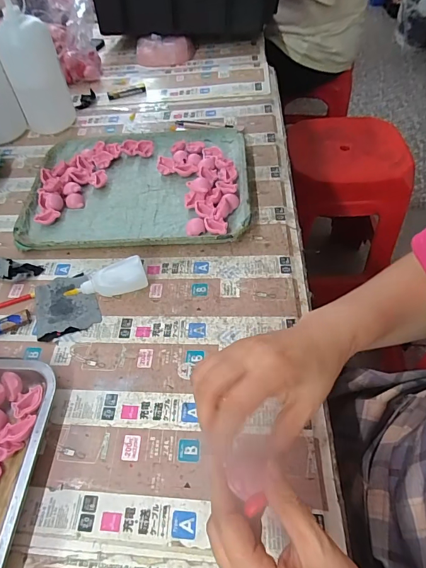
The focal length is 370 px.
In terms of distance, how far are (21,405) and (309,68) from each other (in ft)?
4.361

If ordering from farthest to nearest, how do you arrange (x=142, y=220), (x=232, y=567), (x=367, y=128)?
1. (x=367, y=128)
2. (x=142, y=220)
3. (x=232, y=567)

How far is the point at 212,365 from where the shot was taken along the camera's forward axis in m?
0.258

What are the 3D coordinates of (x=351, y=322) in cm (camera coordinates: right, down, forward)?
(10.7, 3.1, 30.3)

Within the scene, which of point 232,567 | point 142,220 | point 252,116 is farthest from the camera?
point 252,116

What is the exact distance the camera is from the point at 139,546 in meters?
0.291

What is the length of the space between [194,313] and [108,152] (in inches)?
13.85

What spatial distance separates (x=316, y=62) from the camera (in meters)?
1.256

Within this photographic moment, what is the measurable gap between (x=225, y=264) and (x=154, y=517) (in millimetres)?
296

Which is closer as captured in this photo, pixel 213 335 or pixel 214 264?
pixel 213 335

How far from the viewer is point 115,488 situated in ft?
1.046

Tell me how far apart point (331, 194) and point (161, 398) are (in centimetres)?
74.3

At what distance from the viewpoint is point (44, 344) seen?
0.417 meters

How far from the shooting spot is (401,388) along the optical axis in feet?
1.514

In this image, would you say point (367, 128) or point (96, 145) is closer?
point (96, 145)

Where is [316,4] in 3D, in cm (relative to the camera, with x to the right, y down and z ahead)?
(28.6, -79.9, 113.8)

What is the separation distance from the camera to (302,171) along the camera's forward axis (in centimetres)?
92.7

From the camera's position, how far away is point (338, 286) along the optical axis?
109.7 centimetres

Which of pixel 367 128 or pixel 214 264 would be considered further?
pixel 367 128

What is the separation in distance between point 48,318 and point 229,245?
0.251 meters

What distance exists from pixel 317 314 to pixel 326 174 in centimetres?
71.7

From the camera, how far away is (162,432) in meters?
0.351

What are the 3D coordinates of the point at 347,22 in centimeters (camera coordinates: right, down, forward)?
(38.4, -76.5, 117.3)
